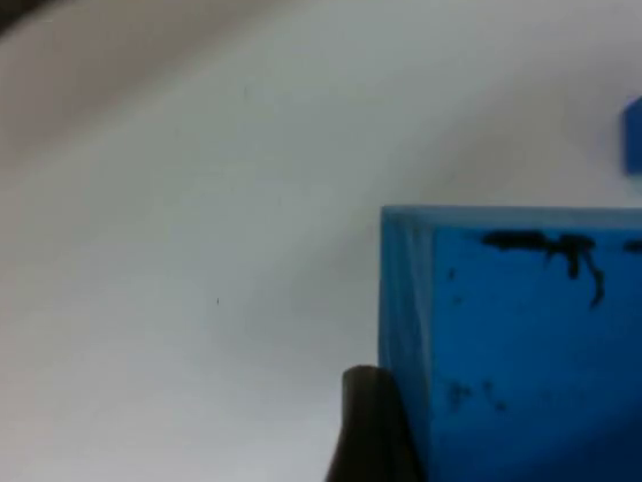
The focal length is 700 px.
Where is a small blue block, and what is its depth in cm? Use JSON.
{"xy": [633, 114], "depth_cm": 30.8}
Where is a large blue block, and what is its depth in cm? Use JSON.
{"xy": [510, 315], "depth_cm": 8.6}
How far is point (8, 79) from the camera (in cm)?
32.9
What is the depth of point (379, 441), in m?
0.09
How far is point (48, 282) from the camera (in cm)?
31.8
